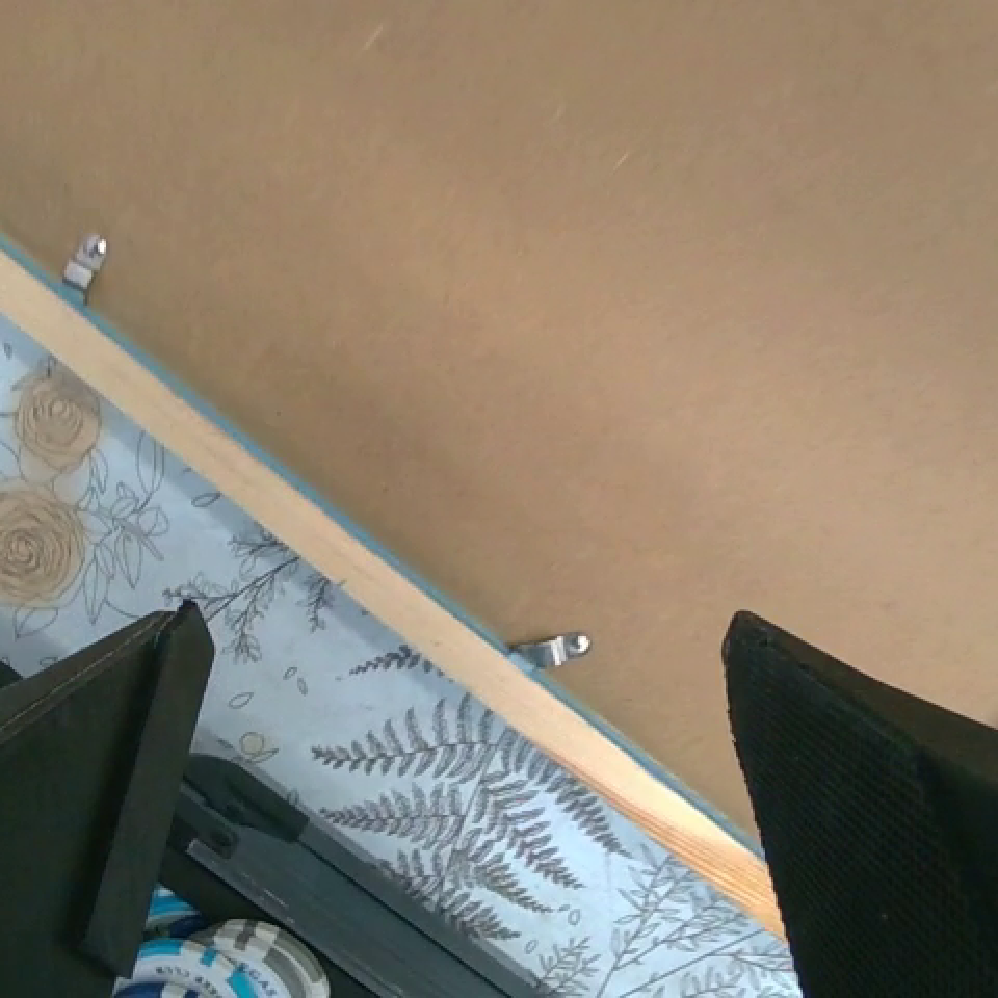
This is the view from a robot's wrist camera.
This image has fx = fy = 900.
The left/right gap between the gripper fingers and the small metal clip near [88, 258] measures 10.6 cm to the left.
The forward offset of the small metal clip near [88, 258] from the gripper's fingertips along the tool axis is 13.4 cm.
